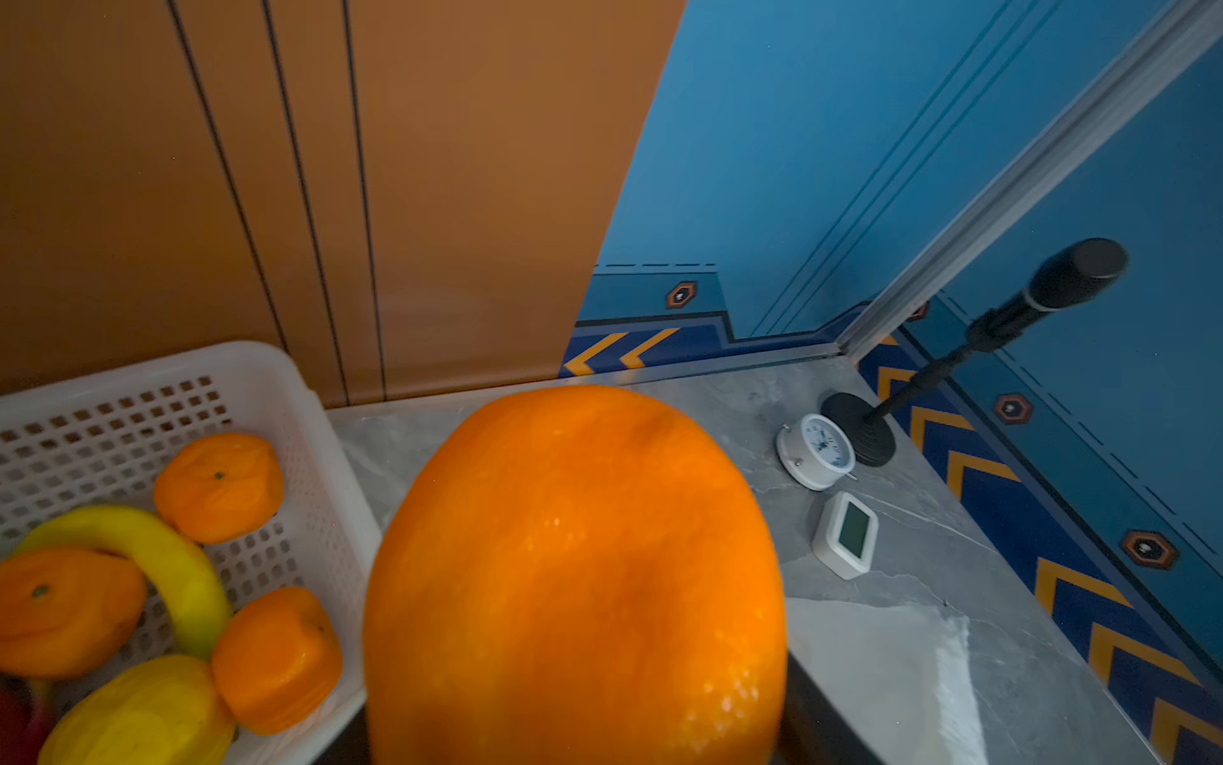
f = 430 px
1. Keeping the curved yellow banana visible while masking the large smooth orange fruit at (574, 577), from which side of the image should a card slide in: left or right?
Right.
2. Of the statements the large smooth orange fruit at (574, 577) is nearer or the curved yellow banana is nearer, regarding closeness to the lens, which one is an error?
The curved yellow banana is nearer.
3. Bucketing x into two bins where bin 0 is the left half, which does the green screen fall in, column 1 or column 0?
Column 1.
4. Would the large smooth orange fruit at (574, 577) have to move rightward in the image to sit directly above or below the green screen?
Yes.
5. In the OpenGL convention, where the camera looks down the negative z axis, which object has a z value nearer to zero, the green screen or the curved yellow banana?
The curved yellow banana.
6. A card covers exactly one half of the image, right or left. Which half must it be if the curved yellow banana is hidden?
Left.
